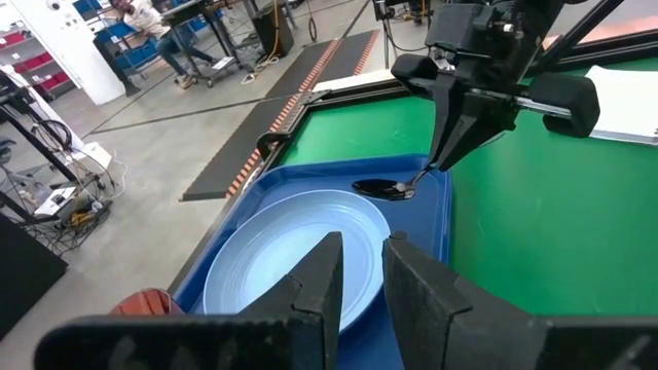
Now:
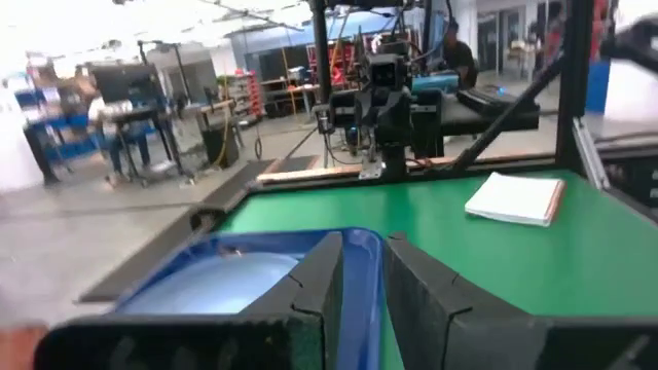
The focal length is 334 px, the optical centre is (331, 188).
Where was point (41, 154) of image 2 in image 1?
[115, 64]
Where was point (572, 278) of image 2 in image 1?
out of view
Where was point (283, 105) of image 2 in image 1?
out of view
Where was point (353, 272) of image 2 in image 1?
[423, 207]
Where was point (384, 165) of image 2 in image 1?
[452, 68]
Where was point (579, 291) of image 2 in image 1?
out of view
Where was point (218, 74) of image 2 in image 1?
out of view
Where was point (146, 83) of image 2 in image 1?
out of view
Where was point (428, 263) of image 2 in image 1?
on the gripper
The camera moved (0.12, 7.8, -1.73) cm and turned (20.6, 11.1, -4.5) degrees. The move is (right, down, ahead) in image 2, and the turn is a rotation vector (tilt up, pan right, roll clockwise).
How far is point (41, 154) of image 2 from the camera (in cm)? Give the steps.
In image 1: (115, 64)
Lens distortion: small
Corrected for the turn = (115, 64) rotated by (-20.6, -11.1, 4.5) degrees = (39, 161)
Shift in y = 161 − 154 = 7 px, too small to triangulate
Estimated depth ≈ 457.5 cm
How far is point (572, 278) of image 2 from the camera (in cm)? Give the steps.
In image 1: out of view, so can't triangulate
Estimated depth ≈ 37.1 cm
